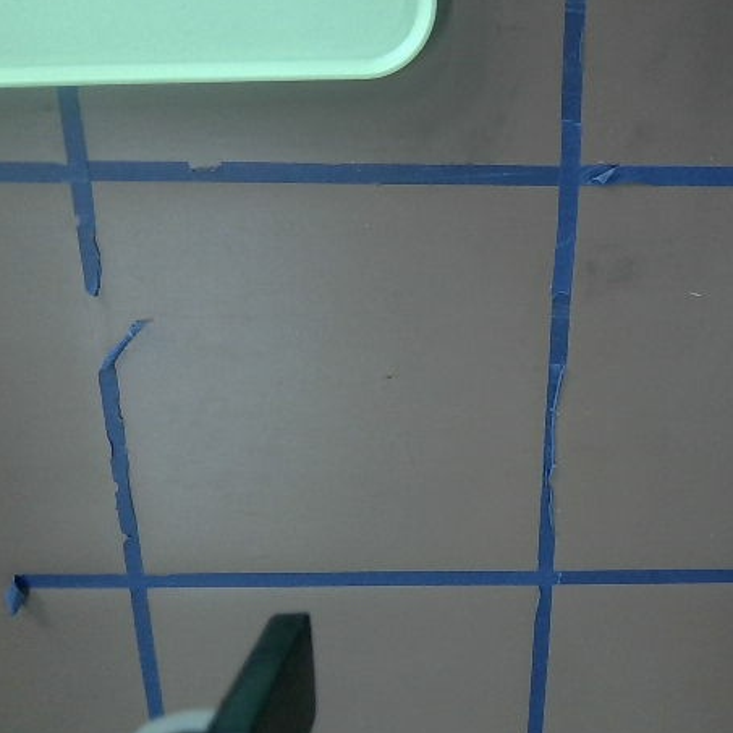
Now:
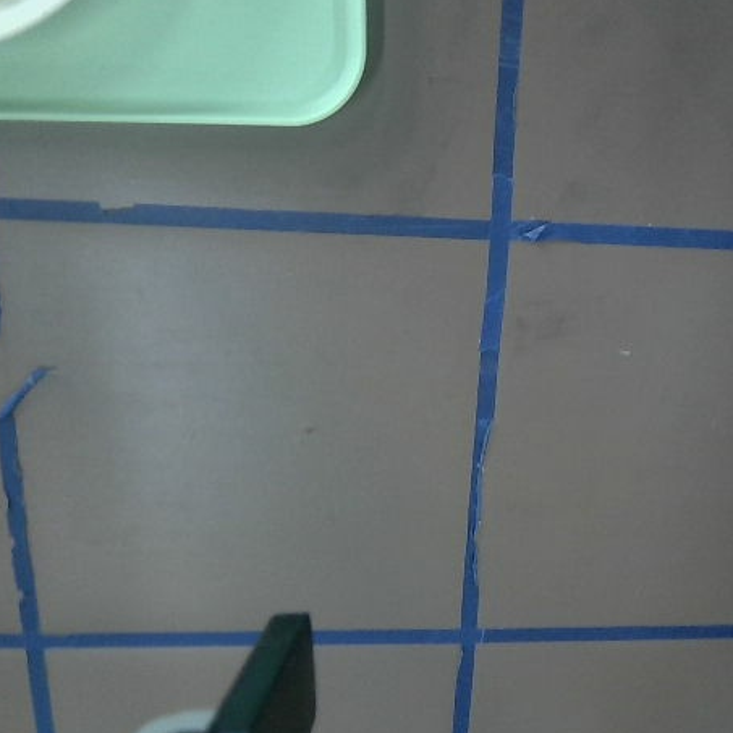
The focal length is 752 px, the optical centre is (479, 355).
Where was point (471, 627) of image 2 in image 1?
[548, 568]
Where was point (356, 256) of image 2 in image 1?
[430, 205]
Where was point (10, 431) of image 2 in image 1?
[112, 381]
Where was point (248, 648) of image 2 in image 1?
[334, 588]
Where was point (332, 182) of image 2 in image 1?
[406, 133]
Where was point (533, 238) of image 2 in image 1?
[602, 182]
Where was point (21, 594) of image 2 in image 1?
[125, 536]
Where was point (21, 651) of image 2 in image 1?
[126, 590]
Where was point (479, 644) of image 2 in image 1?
[556, 586]
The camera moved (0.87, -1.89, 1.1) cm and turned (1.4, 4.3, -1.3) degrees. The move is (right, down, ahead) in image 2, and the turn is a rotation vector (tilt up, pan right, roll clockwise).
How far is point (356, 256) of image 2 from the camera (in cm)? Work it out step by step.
In image 1: (430, 205)
Lens distortion: small
Corrected for the turn = (430, 205) rotated by (-1.4, -4.3, 1.3) degrees = (377, 221)
Parallax in y = 221 - 256 = -35 px
Pixels from centre = 221 - 355 = -134 px
Depth = (focal length * move down - pixels from centre * move ahead) / parallax = (752 * (-1.89) - (-134) * 1.1) / (-35) = (-1421.28 - (-147.4)) / (-35) = -1273.88 / (-35) = 36.4 cm
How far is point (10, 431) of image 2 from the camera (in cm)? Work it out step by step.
In image 1: (112, 381)
Lens distortion: small
Corrected for the turn = (112, 381) rotated by (-1.4, -4.3, 1.3) degrees = (38, 392)
Parallax in y = 392 - 431 = -39 px
Pixels from centre = 392 - 355 = 37 px
Depth = (focal length * move down - pixels from centre * move ahead) / parallax = (752 * (-1.89) - 37 * 1.1) / (-39) = (-1421.28 - 40.7) / (-39) = -1461.98 / (-39) = 37.5 cm
